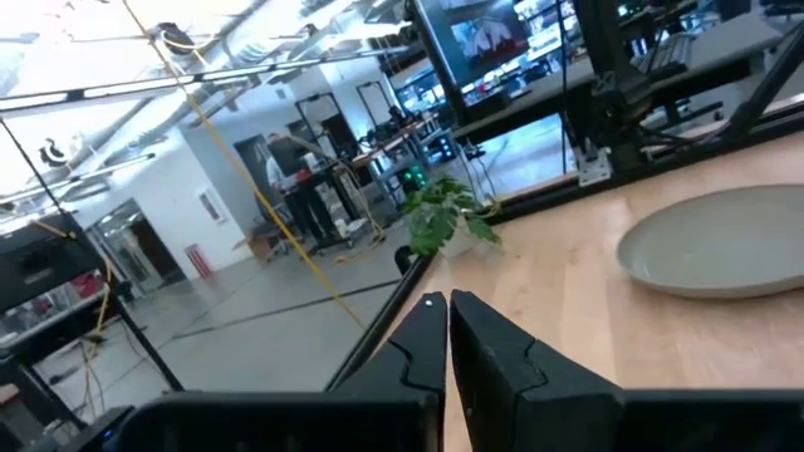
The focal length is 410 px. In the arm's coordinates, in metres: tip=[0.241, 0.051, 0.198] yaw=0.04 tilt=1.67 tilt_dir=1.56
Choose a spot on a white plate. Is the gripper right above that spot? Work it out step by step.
White plate: at (716, 249)
Spot straight below the gripper: below the image
Offset right in the image ~ 0.244 m
Offset up in the image ~ 0.287 m
Image right, in the arm's axes = (cos(yaw), sin(yaw)) = (cos(0.04), sin(0.04)) = (0.999, 0.040)
Image up, in the arm's axes = (-sin(yaw), cos(yaw)) = (-0.040, 0.999)
Move = offset right * image right + offset up * image up = 0.244 * (0.999, 0.040) + 0.287 * (-0.040, 0.999) = (0.232, 0.296) m
Target = tip + move = (0.241, 0.051) + (0.232, 0.296) = (0.473, 0.347) m
Length of the move = sqrt(0.232**2 + 0.296**2) = 0.376 m
Lined up (within 0.02 m)? 0.376 >= 0.02, so no
